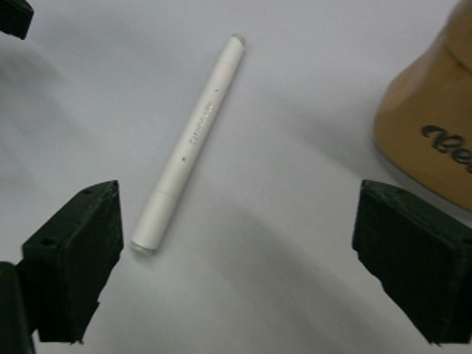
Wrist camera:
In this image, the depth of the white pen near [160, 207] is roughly 15 cm.
